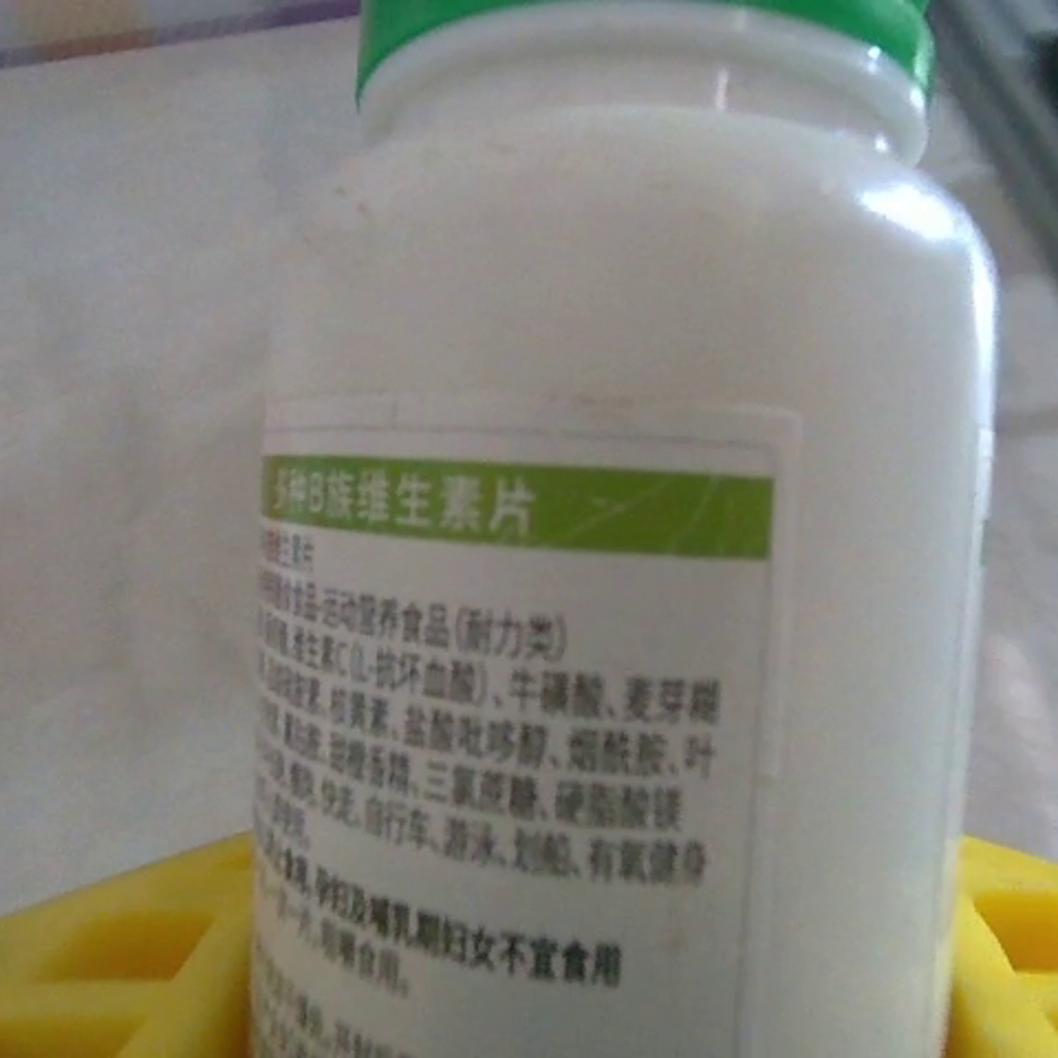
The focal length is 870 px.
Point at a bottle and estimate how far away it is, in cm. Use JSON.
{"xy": [627, 450], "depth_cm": 4.2}
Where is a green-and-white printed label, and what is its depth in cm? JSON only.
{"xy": [521, 607], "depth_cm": 4.3}
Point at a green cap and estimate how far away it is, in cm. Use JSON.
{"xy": [907, 34], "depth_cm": 5.5}
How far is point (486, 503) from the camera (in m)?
0.04
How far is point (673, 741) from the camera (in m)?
0.04
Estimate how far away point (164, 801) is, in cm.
26.1
